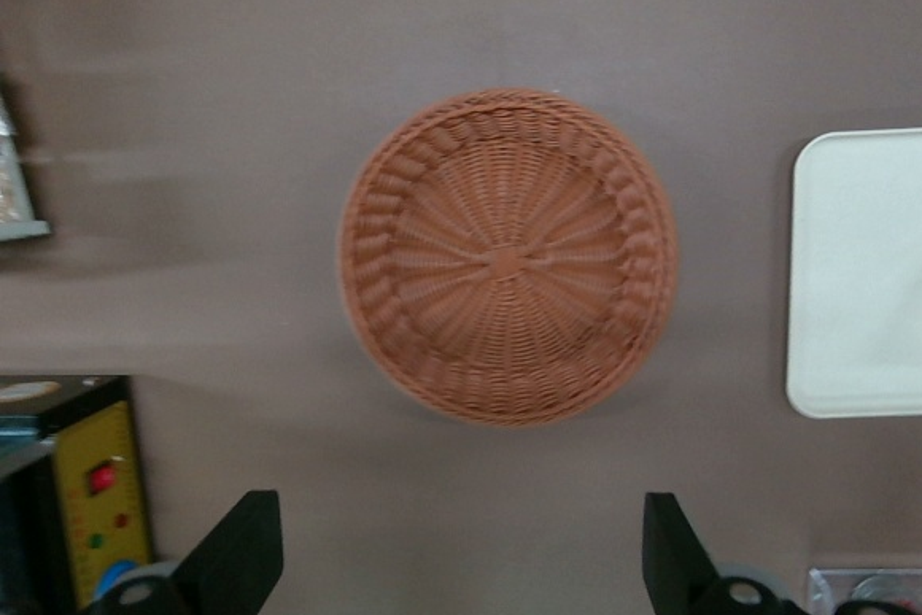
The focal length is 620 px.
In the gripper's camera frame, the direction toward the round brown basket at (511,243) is up.
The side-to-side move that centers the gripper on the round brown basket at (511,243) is 0.5 inches to the right.
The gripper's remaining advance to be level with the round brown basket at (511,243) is 16.5 inches.
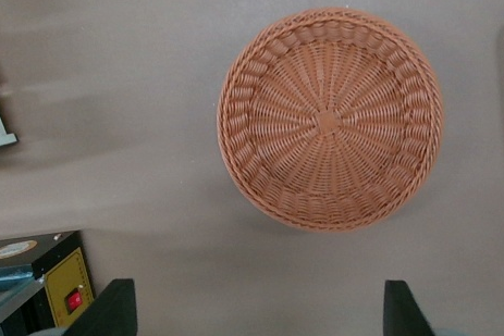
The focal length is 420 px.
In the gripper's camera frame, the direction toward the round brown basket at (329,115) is up.
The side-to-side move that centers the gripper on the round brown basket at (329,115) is 2.5 inches to the right.
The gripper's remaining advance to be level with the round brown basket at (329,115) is 17.2 inches.
